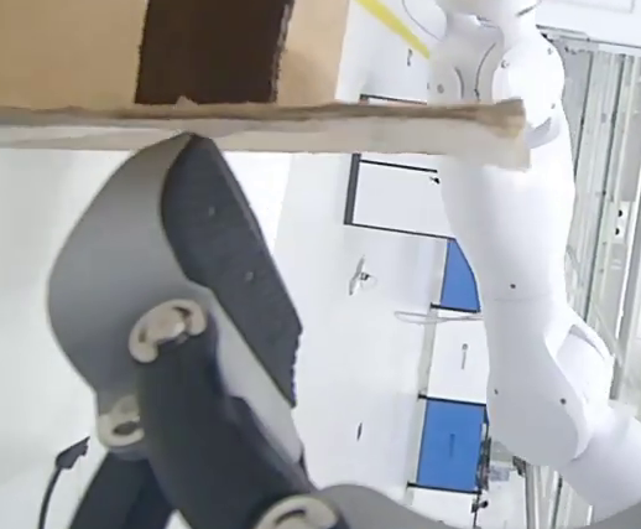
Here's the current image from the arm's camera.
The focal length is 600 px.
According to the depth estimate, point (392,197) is 335.8 cm from the camera.
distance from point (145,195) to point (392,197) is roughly 330.5 cm
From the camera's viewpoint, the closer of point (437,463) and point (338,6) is point (338,6).
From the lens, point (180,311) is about 9.0 cm away.
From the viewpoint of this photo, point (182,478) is 7.9 cm away.
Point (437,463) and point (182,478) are 680.5 cm apart.
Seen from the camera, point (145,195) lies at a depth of 9.7 cm.
